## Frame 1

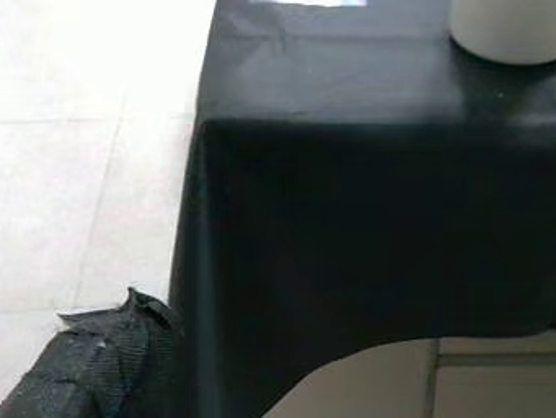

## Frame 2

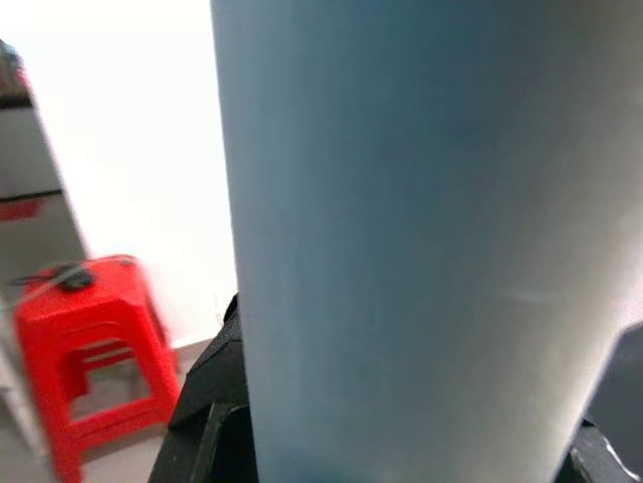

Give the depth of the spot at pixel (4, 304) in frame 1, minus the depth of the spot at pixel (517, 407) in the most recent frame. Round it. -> 1.02 metres
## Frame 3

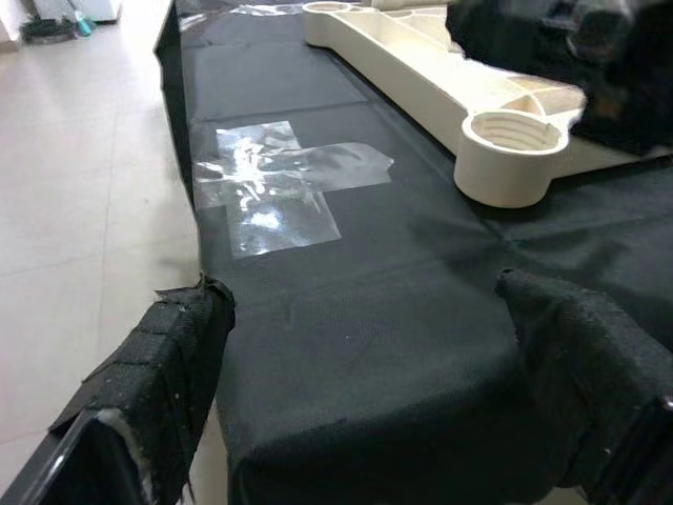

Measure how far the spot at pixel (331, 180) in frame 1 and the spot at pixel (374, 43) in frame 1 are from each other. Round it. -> 0.08 metres
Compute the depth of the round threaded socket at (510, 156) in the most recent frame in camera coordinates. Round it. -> 0.24 metres
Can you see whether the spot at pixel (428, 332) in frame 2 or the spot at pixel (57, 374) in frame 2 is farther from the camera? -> The spot at pixel (57, 374) in frame 2
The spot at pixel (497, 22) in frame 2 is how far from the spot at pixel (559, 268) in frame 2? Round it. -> 0.03 metres
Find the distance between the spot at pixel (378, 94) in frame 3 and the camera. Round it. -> 0.40 metres
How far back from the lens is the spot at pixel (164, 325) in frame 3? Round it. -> 0.08 metres
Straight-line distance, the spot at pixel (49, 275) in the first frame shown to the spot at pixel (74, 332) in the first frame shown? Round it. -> 1.10 metres
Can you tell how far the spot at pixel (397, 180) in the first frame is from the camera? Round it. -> 0.25 metres
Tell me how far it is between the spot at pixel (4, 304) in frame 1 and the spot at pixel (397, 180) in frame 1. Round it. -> 0.96 metres
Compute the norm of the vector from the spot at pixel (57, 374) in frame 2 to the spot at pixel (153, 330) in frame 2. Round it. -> 0.21 metres
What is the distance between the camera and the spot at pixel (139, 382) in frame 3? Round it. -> 0.06 metres
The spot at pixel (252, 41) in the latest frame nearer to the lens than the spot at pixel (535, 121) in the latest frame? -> Nope
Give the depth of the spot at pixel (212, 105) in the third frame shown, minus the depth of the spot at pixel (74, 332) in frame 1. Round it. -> 0.30 metres
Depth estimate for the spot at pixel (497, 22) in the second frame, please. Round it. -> 0.04 metres
